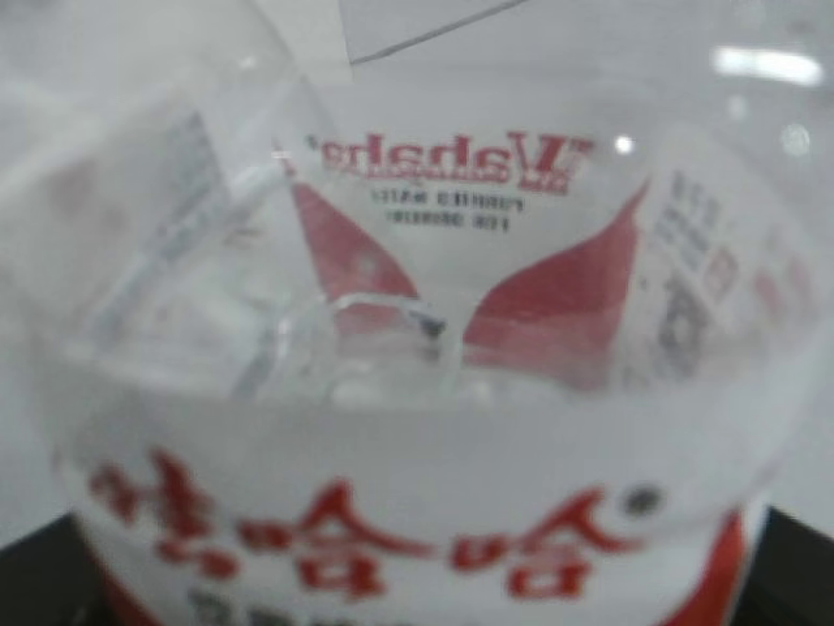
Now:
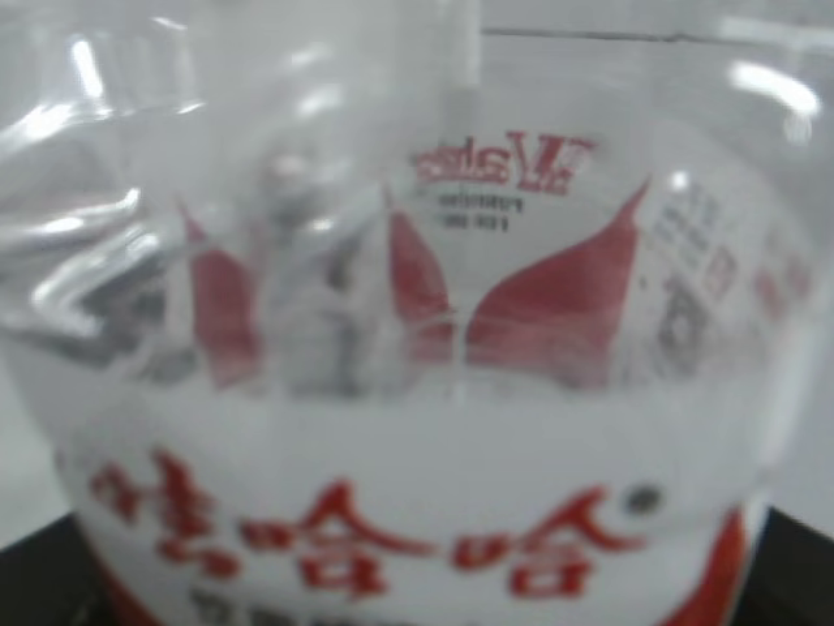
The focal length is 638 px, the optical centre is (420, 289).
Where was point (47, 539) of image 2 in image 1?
on the gripper
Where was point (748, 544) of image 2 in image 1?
on the gripper
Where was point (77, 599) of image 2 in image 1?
on the gripper
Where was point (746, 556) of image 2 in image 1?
on the gripper
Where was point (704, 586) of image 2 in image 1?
on the gripper
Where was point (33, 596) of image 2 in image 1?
on the gripper
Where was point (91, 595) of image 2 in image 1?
on the gripper
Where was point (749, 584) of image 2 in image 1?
on the gripper
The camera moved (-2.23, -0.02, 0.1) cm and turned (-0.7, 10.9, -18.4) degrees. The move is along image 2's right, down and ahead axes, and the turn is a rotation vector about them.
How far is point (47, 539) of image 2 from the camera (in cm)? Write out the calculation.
Match in image 1: it moves with the camera, so can't triangulate
Depth ≈ 7.1 cm
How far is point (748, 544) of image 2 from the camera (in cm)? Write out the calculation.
Match in image 1: it moves with the camera, so can't triangulate
Depth ≈ 6.8 cm
